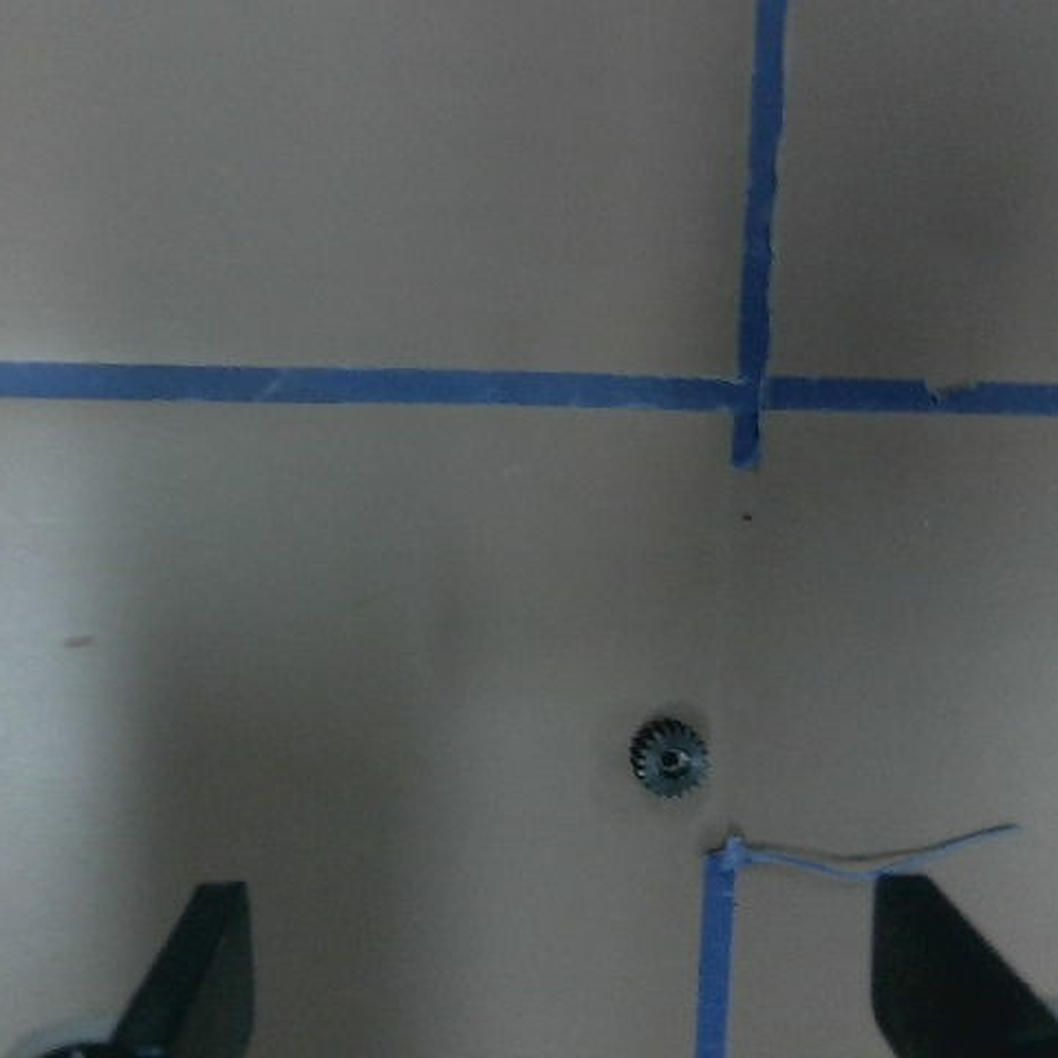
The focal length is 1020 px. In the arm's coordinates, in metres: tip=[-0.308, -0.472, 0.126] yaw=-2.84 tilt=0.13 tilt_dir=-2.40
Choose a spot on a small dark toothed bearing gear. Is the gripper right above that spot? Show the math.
Small dark toothed bearing gear: pixel (668, 748)
Where the gripper would land: (466, 700)
Gap right in the picture ≈ 0.059 m
Gap up in the picture ≈ -0.015 m
Picture right, in the arm's axes = (cos(yaw), sin(yaw)) = (cos(-2.84), sin(-2.84)) = (-0.955, -0.297)
Picture up, in the arm's axes = (-sin(yaw), cos(yaw)) = (0.297, -0.955)
Move = gap right × picture right + gap up × picture up = 0.059 × (-0.955, -0.297) + (-0.015) × (0.297, -0.955) = (-0.061, -0.003) m
Target = tip + move = (-0.308, -0.472) + (-0.061, -0.003) = (-0.369, -0.475) m
Length of the move = √((-0.061)² + (-0.003)²) = 0.061 m
Lined up (within 0.02 m)? 0.061 ≥ 0.02, so no
